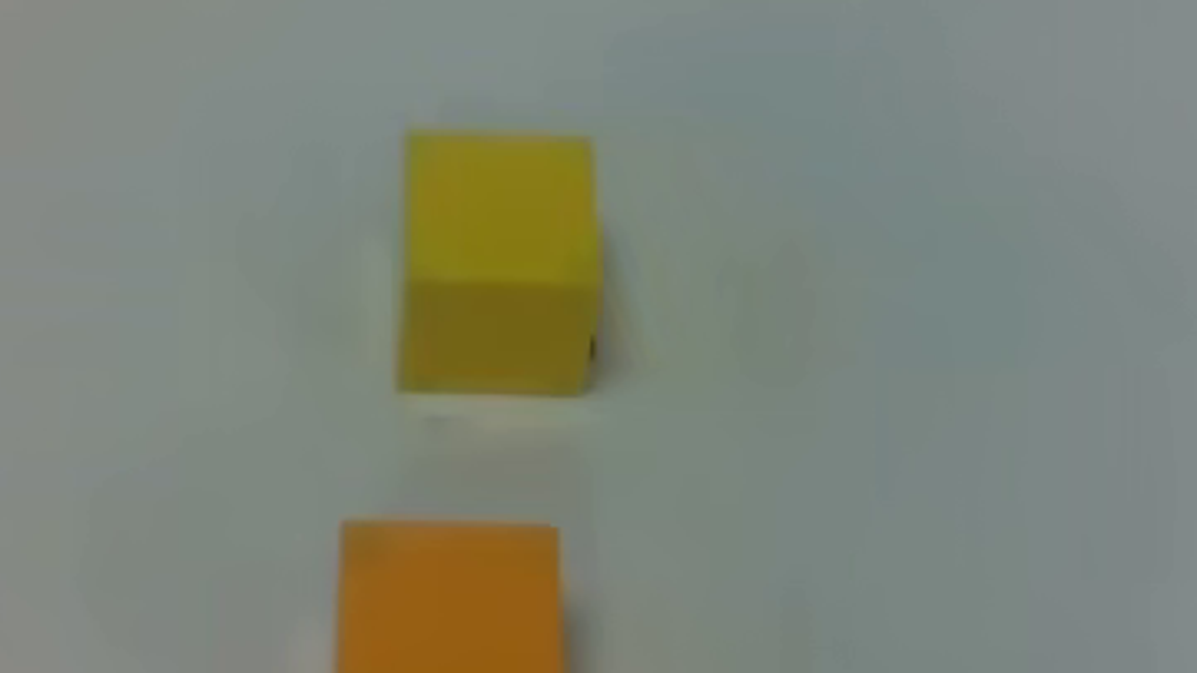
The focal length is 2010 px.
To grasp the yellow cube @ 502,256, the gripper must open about 4.0cm.
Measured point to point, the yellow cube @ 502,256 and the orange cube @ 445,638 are 8.6cm apart.
